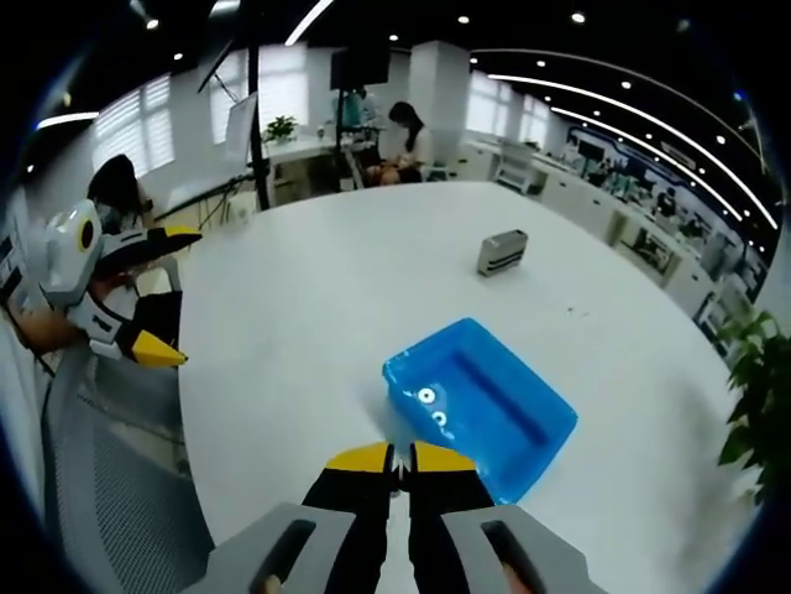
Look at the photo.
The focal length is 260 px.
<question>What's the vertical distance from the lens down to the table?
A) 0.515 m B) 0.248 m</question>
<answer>B</answer>
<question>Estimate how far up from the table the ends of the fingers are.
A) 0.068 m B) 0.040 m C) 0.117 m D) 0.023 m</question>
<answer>C</answer>
